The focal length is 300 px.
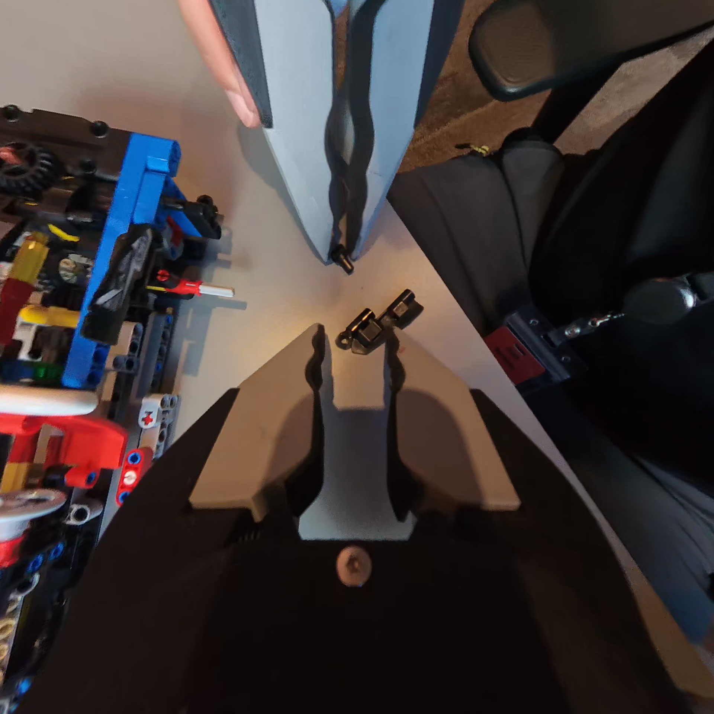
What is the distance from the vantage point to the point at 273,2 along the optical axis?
0.302ft

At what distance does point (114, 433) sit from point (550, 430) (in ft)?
0.936

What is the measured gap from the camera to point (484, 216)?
279mm

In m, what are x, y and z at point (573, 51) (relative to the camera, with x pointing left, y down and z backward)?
(-0.162, -0.229, -0.224)

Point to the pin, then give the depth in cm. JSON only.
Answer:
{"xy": [343, 260], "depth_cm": 16.2}

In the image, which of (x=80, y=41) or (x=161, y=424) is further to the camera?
(x=80, y=41)

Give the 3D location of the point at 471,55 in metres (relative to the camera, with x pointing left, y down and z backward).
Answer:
(-0.090, -0.237, -0.235)

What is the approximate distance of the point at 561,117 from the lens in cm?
35.4

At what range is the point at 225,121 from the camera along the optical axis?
17.6cm

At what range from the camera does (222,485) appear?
66 millimetres

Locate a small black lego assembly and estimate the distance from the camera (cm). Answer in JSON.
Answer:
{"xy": [376, 322], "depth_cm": 15.6}

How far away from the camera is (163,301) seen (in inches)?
6.28

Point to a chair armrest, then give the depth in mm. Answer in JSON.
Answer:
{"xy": [514, 50], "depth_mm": 223}

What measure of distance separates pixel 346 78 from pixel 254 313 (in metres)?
0.118

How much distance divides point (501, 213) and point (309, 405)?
282 mm

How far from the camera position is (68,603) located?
0.398 ft

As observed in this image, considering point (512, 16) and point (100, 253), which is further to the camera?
point (512, 16)

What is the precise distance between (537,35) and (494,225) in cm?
13.0

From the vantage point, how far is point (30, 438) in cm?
11.7

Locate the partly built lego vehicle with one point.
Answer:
(77, 289)
